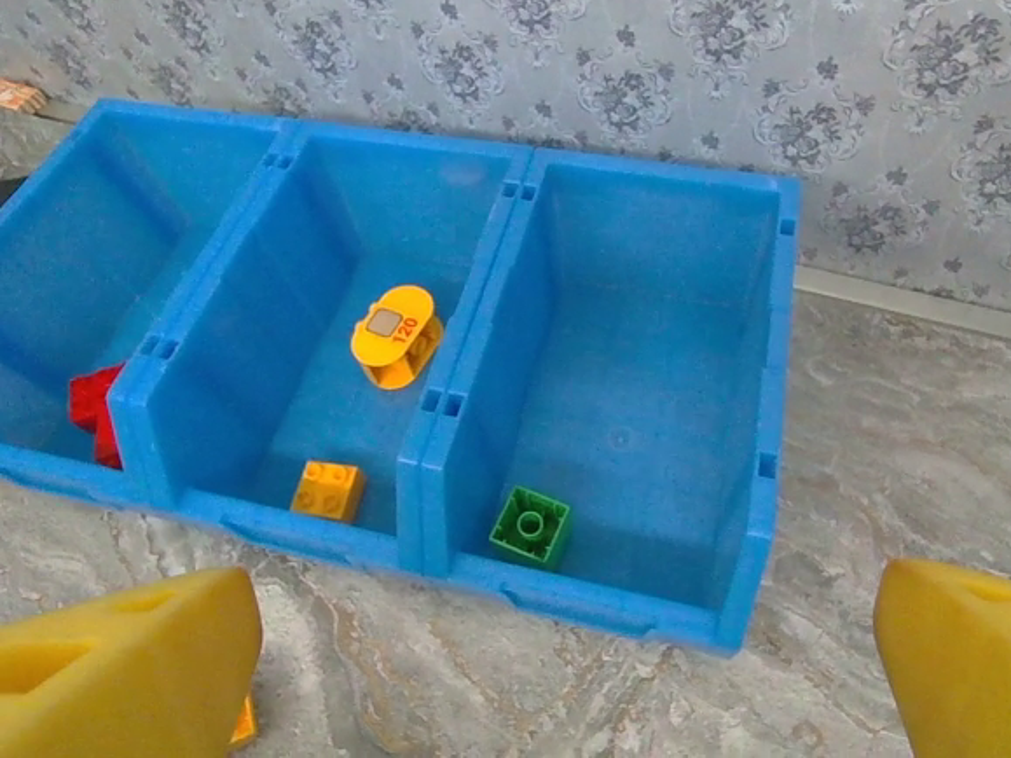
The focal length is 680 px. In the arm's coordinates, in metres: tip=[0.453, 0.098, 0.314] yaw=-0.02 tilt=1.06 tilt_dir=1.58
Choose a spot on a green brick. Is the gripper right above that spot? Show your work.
Green brick: pixel (529, 535)
Going straight down, the gripper lands at: (601, 754)
Gap right in the picture ≈ -0.032 m
Gap up in the picture ≈ 0.094 m
Picture right, in the arm's axes = (cos(yaw), sin(yaw)) = (cos(-0.02), sin(-0.02)) = (1.000, -0.020)
Picture up, in the arm's axes = (-sin(yaw), cos(yaw)) = (0.020, 1.000)
Move = gap right * picture right + gap up * picture up = -0.032 * (1.000, -0.020) + 0.094 * (0.020, 1.000) = (-0.030, 0.095) m
New position = tip + move = (0.453, 0.098) + (-0.030, 0.095) = (0.423, 0.193) m
Length of the move = sqrt((-0.030)^2 + 0.095^2) = 0.100 m
Lined up (within 0.02 m)? 0.100 >= 0.02, so no
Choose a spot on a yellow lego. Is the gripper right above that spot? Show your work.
Yellow lego: pixel (332, 488)
Going straight down, the gripper lands at: (601, 754)
Gap right in the picture ≈ -0.148 m
Gap up in the picture ≈ 0.132 m
Picture right, in the arm's axes = (cos(yaw), sin(yaw)) = (cos(-0.02), sin(-0.02)) = (1.000, -0.020)
Picture up, in the arm's axes = (-sin(yaw), cos(yaw)) = (0.020, 1.000)
Move = gap right * picture right + gap up * picture up = -0.148 * (1.000, -0.020) + 0.132 * (0.020, 1.000) = (-0.145, 0.135) m
New position = tip + move = (0.453, 0.098) + (-0.145, 0.135) = (0.308, 0.233) m
Length of the move = sqrt((-0.145)^2 + 0.135^2) = 0.198 m
Lined up (within 0.02 m)? 0.198 >= 0.02, so no
